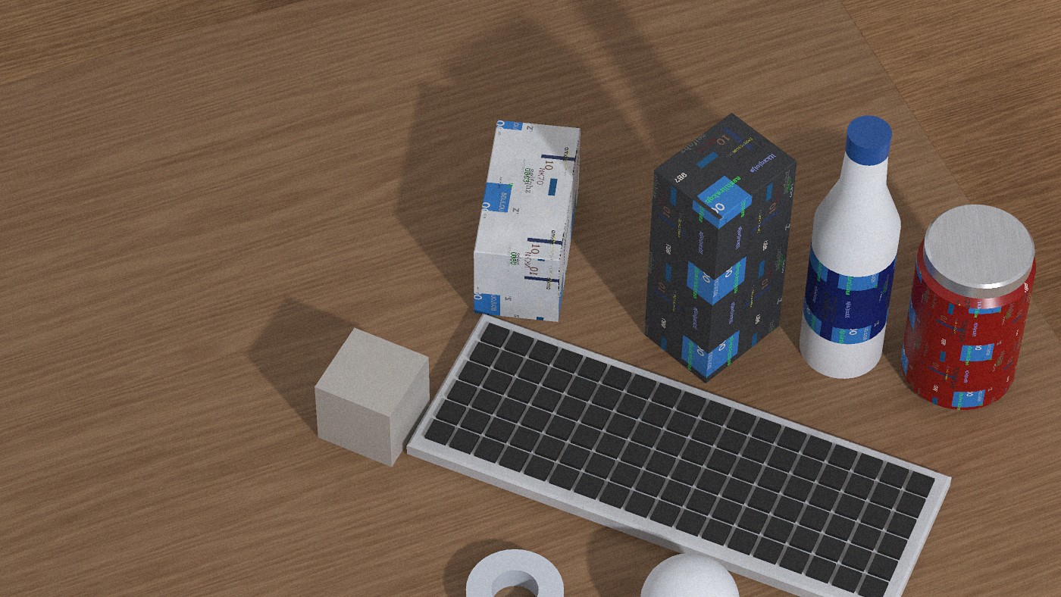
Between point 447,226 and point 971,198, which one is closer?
point 447,226

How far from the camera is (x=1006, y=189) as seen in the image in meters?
3.586

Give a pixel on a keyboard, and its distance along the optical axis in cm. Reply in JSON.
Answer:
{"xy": [679, 466], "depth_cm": 226.1}

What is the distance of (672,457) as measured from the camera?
2.266 metres

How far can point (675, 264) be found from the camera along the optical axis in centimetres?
226.5

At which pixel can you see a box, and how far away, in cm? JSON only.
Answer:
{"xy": [527, 220], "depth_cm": 233.1}

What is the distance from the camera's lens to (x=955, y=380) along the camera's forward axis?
2.284 meters

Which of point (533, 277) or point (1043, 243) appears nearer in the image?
point (533, 277)

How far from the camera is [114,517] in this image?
225.1cm

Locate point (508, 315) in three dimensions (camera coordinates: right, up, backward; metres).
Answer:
(-0.016, -0.012, -2.364)

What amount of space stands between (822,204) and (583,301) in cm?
22.4

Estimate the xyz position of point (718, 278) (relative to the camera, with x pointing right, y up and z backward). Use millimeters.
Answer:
(130, 14, -2241)

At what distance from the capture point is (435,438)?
2275 mm

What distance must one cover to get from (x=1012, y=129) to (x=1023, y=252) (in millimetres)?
1440

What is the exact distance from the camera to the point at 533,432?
7.477ft

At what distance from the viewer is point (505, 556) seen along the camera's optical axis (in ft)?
7.250

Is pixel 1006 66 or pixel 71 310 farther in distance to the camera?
pixel 1006 66

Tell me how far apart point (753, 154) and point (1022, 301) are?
211 millimetres

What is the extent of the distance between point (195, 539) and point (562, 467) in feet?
0.849
